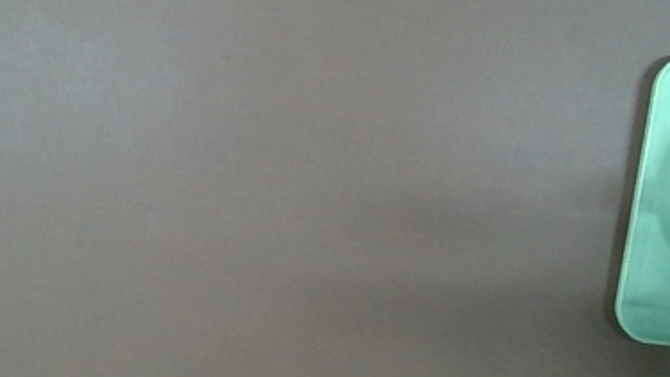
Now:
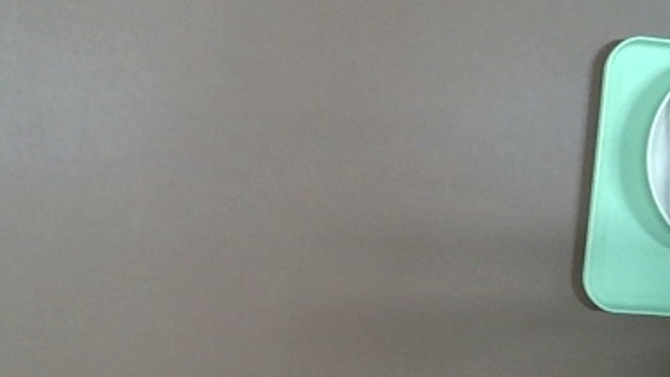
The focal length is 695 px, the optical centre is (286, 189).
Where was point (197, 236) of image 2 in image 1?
[214, 241]
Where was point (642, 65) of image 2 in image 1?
out of view
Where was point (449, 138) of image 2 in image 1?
[482, 152]
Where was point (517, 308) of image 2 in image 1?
[542, 332]
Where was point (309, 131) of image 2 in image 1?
[336, 137]
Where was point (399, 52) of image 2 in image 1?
[435, 59]
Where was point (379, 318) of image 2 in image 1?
[398, 335]
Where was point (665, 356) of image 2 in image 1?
out of view
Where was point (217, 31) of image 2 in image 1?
[245, 27]
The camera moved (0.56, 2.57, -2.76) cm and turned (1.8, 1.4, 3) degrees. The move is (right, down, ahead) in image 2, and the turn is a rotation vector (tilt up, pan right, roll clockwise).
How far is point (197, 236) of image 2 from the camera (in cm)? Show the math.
In image 1: (214, 241)
Lens distortion: small
Without the rotation = (214, 241) rotated by (-1.8, -1.4, -3) degrees = (200, 267)
Parallax in y = 267 - 236 = 31 px
Pixels from centre = 267 - 189 = 78 px
Depth = (focal length * move down - pixels from centre * move ahead) / parallax = (695 * 2.57 - 78 * (-2.76)) / 31 = (1786.15 - (-215.28)) / 31 = 2001.43 / 31 = 64.6 cm
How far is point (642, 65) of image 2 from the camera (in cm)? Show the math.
In image 1: out of view, so can't triangulate
Estimated depth ~ 66.1 cm
